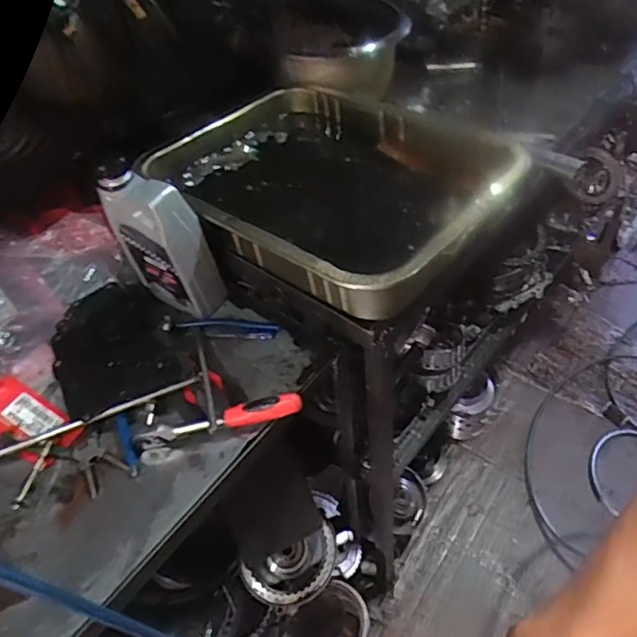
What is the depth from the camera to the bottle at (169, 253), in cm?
73.7
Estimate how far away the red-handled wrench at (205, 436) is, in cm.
64.0
